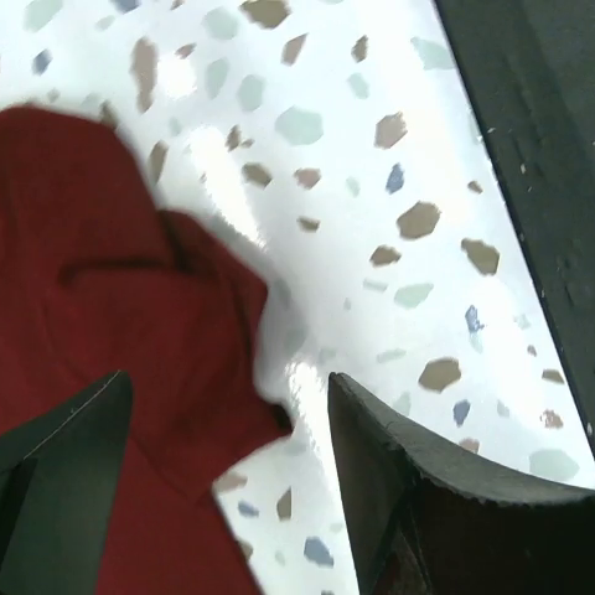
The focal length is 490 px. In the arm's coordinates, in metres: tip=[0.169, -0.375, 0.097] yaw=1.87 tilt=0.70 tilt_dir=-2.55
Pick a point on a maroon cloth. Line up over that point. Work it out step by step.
Maroon cloth: pixel (19, 267)
Spot straight below the gripper: (275, 322)
Gap right in the image ≈ -0.130 m
Gap up in the image ≈ 0.023 m
Image right, in the arm's axes = (cos(yaw), sin(yaw)) = (cos(1.87), sin(1.87)) = (-0.295, 0.956)
Image up, in the arm's axes = (-sin(yaw), cos(yaw)) = (-0.956, -0.295)
Move = gap right · image right + gap up · image up = -0.130 · (-0.295, 0.956) + 0.023 · (-0.956, -0.295) = (0.016, -0.131) m
New position = tip + move = (0.169, -0.375) + (0.016, -0.131) = (0.185, -0.506) m
Length of the move = √(0.016² + (-0.131)²) = 0.132 m
Lined up before the move (within 0.02 m)? 0.132 ≥ 0.02, so no
